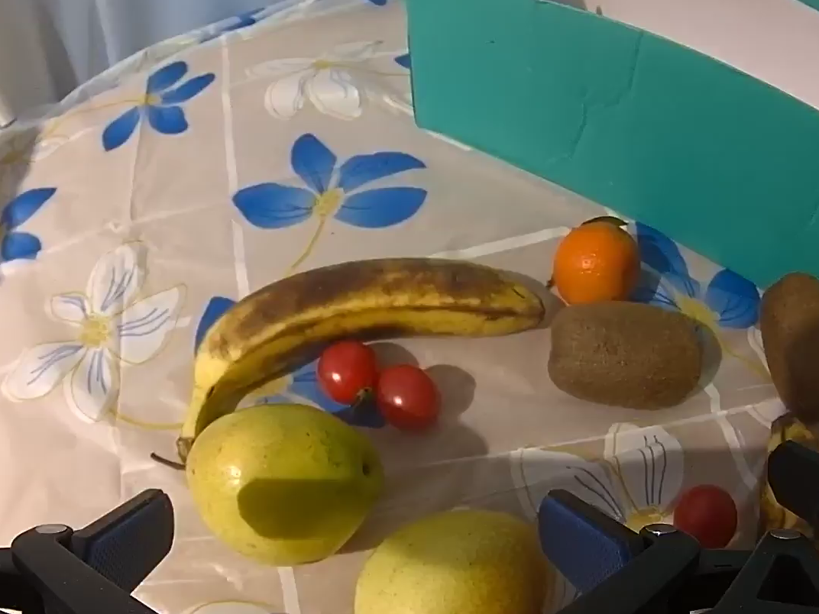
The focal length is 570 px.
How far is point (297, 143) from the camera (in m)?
0.345
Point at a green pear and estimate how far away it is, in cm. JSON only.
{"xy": [282, 480], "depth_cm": 17.6}
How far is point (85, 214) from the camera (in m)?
0.345
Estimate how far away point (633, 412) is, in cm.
22.8
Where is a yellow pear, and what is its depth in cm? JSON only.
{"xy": [456, 577], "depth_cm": 16.0}
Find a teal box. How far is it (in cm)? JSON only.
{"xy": [639, 67], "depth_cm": 21.1}
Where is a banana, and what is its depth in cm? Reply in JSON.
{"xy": [282, 325], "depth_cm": 24.1}
